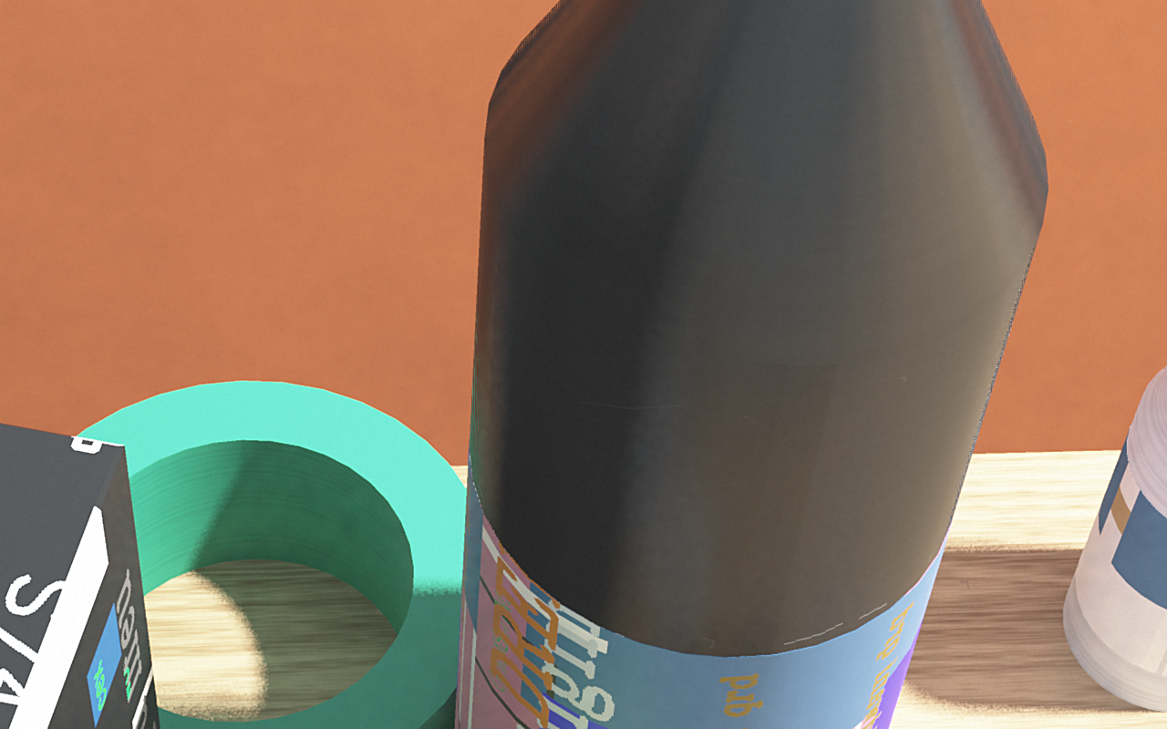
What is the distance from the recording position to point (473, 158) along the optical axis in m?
0.951

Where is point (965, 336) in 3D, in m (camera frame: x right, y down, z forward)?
(0.057, -0.004, 0.368)

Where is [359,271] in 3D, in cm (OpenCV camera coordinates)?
(-9.0, -3.8, 99.6)

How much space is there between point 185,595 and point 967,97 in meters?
0.305

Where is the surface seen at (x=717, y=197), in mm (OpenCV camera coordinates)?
(19, -24, 348)

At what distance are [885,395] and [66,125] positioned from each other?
609mm

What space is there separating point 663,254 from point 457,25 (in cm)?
55.7

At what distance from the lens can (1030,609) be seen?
0.616 metres

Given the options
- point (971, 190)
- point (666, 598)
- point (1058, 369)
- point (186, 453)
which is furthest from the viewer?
point (1058, 369)

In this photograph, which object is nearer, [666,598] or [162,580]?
[666,598]

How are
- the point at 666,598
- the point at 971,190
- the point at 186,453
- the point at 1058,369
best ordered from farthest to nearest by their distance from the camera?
the point at 1058,369
the point at 186,453
the point at 666,598
the point at 971,190

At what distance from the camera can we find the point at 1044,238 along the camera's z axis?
3.325ft

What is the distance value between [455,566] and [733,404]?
0.200 metres

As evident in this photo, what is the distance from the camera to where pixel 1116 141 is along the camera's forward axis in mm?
972

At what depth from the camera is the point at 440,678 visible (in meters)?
0.535

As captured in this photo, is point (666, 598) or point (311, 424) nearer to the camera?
point (666, 598)

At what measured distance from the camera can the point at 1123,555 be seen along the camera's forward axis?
57.0 centimetres

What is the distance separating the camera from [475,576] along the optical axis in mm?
451

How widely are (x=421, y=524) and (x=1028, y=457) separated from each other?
0.176 meters

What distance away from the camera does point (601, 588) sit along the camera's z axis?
1.345 feet

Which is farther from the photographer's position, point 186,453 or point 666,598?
point 186,453

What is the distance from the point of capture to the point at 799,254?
13.78 inches

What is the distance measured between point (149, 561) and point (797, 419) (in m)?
0.266
